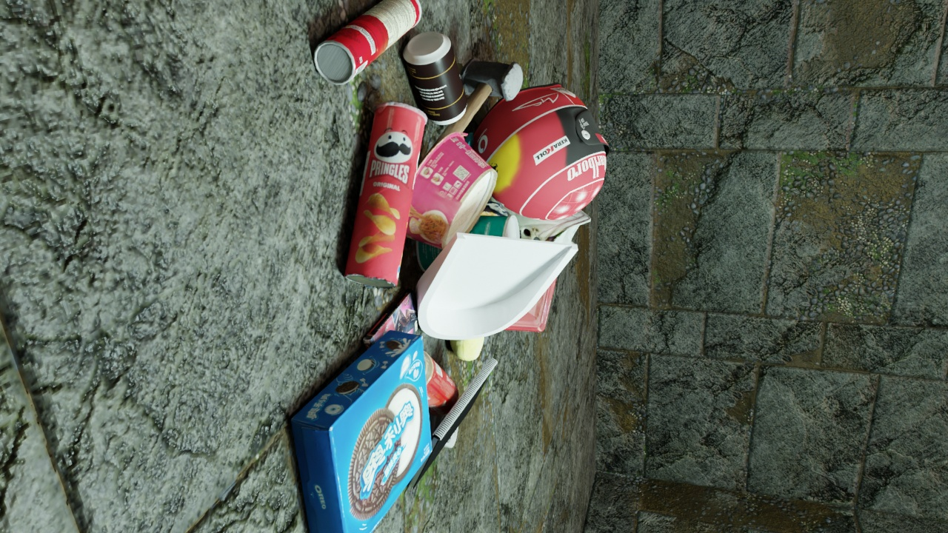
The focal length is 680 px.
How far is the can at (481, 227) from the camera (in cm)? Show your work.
Edge pixels: (416, 256), (517, 220)
True span across the view: about 17.3 cm
Apparent span = sqrt((517 - 416)^2 + (256 - 220)^2) = 107 px
Depth = focal length * true span / apparent span = 680 * 17.3 / 107 = 109.9 cm
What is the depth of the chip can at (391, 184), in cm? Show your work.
Edge pixels: (401, 104), (369, 285)
True span across the view: about 23.8 cm
Apparent span = sqrt((401 - 369)^2 + (285 - 104)^2) = 184 px
Depth = focal length * true span / apparent span = 680 * 23.8 / 184 = 88.0 cm
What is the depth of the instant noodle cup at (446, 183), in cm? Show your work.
Edge pixels: (464, 138), (407, 235)
True span across the view: about 16.5 cm
Apparent span = sqrt((464 - 407)^2 + (235 - 138)^2) = 113 px
Depth = focal length * true span / apparent span = 680 * 16.5 / 113 = 99.3 cm
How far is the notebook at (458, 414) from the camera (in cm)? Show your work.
Edge pixels: (494, 367), (408, 486)
True span across the view: about 24.4 cm
Apparent span = sqrt((494 - 408)^2 + (486 - 367)^2) = 147 px
Depth = focal length * true span / apparent span = 680 * 24.4 / 147 = 112.9 cm
